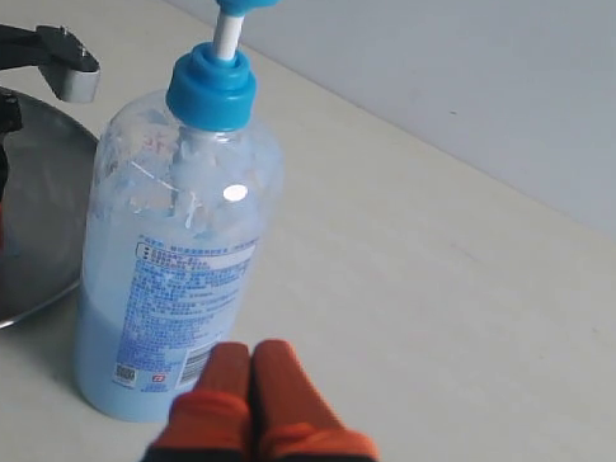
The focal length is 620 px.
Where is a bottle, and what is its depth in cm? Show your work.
Pixel: (175, 254)
Opposite edges: (98, 146), (272, 208)
Apparent size = sqrt((272 - 98)^2 + (208 - 146)^2) = 185 px
Actual size ≈ 8.1 cm
Depth = focal length * actual size / apparent size = 620 * 8.1 / 185 = 27.1 cm
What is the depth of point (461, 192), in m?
0.607
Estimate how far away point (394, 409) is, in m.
0.410
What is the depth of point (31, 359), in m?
0.375
